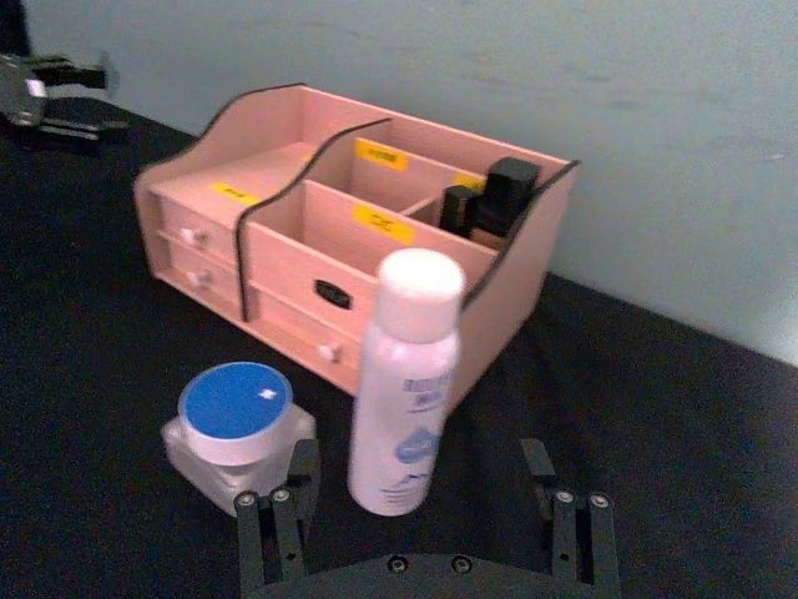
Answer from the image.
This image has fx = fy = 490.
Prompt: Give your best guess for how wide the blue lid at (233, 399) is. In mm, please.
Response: 54mm

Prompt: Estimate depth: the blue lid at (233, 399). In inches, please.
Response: 9.8in

